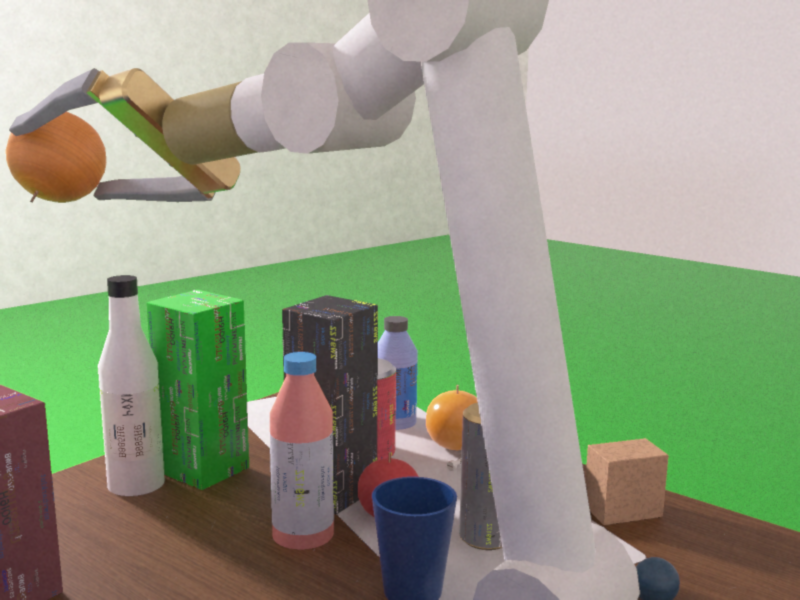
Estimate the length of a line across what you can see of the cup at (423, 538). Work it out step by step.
Actual size ≈ 6.1 cm
Edges: (377, 538), (450, 538)
Apparent size = 450 - 377 = 73 px
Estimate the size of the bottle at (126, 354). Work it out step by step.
Actual size ≈ 23.6 cm
Edges: (121, 275), (136, 494)
Apparent size = sqrt((136 - 121)^2 + (494 - 275)^2) = 220 px
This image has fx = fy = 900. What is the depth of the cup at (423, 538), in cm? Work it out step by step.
Distance from the camera = focal length * actual size / apparent size = 900 * 6.1 / 73 = 75.2 cm
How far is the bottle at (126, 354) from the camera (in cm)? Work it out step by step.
Distance from the camera = focal length * actual size / apparent size = 900 * 23.6 / 220 = 96.5 cm
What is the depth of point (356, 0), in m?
5.194
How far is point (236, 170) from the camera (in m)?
0.671
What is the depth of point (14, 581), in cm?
74.4
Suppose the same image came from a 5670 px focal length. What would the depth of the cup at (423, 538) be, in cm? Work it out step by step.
Distance from the camera = focal length * actual size / apparent size = 5670 * 6.1 / 73 = 473.8 cm
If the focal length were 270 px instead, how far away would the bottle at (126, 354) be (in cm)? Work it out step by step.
Distance from the camera = focal length * actual size / apparent size = 270 * 23.6 / 220 = 29.0 cm
